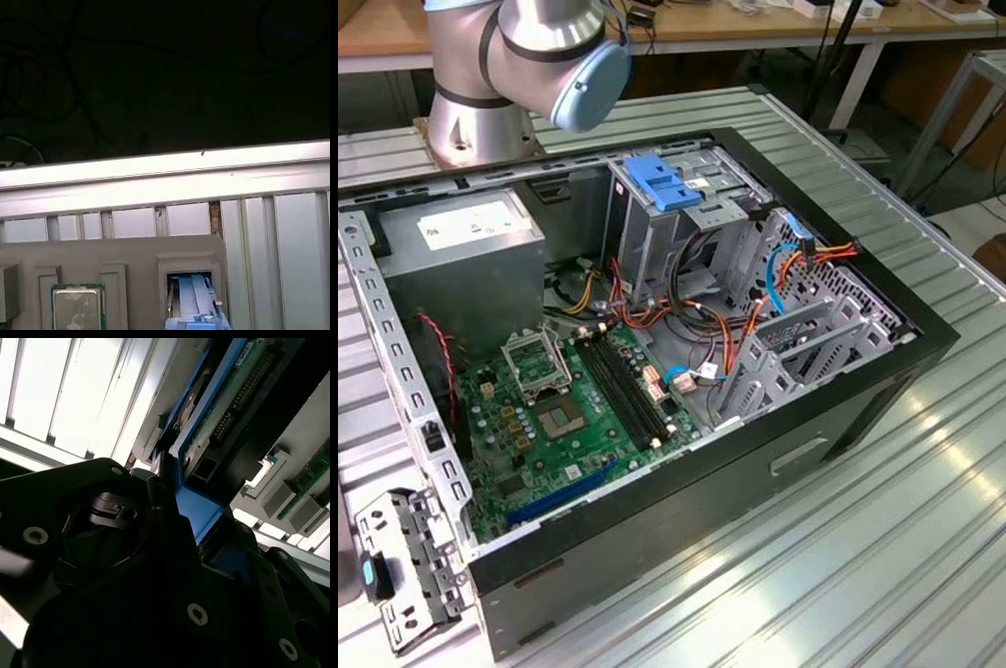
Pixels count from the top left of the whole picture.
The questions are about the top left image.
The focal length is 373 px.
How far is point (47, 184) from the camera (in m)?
0.273
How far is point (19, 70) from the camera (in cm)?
109.4
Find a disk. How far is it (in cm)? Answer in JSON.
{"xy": [197, 305], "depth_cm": 17.8}
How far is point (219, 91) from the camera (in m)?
1.100
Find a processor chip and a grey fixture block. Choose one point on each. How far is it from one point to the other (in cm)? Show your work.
Processor chip: at (76, 309), depth ≈ 25.5 cm
Grey fixture block: at (132, 253), depth ≈ 26.8 cm
Offset in the image plane ≈ 5.2 cm
Depth offset = 26.8 − 25.5 = 1.3 cm
Distance = √(offset in the image plane² + depth offset²) = √(5.2² + 1.3²) = 5.4 cm
